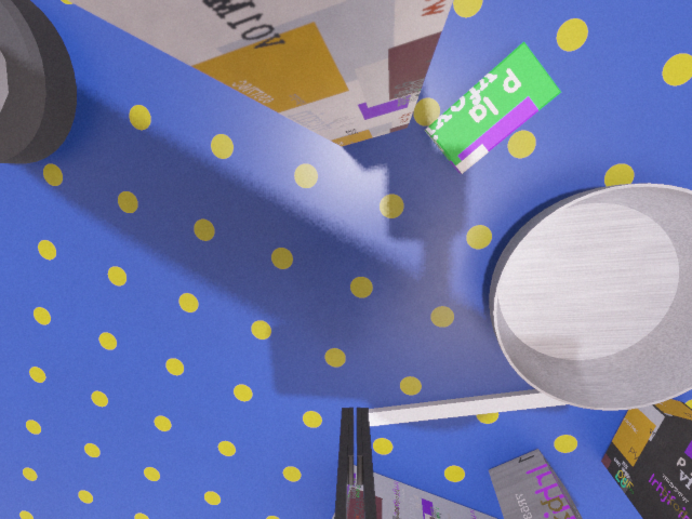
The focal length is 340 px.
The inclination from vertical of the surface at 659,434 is 0°.
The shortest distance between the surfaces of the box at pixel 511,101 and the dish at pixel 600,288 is 4 centimeters.
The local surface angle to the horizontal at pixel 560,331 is 0°.
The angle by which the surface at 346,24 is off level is 90°.
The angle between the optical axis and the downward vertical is 16°.
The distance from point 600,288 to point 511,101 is 10 centimeters.
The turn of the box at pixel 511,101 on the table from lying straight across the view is 41°.
